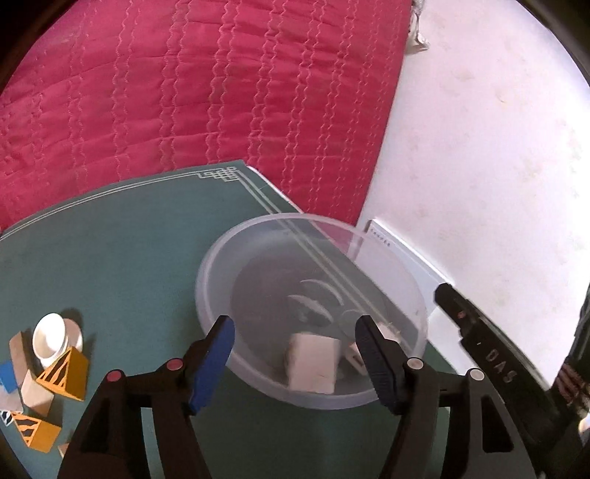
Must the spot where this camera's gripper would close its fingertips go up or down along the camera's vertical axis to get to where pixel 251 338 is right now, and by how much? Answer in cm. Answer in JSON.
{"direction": "down", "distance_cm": 3.4}

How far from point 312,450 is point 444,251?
0.740 m

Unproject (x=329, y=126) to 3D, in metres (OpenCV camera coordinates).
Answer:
(0.089, -0.359, 0.538)

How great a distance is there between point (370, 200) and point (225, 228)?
699mm

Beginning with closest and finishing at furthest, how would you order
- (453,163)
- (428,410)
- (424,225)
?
(428,410) < (453,163) < (424,225)

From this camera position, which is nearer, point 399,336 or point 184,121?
point 399,336

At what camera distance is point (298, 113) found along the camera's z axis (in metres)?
0.471

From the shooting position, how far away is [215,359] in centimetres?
8.3

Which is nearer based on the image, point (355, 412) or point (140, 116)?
point (355, 412)

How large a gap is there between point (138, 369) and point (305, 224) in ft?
0.813

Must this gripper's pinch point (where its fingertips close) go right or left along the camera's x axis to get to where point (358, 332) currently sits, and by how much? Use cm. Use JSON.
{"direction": "right", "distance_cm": 3.1}

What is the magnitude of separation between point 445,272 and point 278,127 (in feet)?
2.269

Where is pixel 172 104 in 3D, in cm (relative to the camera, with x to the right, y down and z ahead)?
(-23.7, -29.5, 31.3)

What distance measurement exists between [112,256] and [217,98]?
357 millimetres

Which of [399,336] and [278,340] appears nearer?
[278,340]

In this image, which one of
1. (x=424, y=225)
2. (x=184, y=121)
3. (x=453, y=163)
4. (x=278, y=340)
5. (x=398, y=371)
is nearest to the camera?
(x=398, y=371)

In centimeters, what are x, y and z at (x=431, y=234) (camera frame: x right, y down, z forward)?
(46.4, -8.2, 67.9)

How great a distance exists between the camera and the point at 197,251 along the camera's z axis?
0.827 ft

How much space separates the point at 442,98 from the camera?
1.538ft

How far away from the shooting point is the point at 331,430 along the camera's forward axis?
0.454 feet

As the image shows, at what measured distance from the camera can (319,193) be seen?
671 mm

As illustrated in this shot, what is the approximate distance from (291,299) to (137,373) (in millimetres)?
163

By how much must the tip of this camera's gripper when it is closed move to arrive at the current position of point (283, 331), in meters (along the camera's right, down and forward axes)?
(-0.011, 0.031, 0.068)

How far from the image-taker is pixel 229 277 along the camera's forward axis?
216mm

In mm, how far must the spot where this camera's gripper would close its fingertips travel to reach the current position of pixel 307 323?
83

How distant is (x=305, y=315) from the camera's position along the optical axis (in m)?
0.215

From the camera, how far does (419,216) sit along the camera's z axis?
2.302 feet
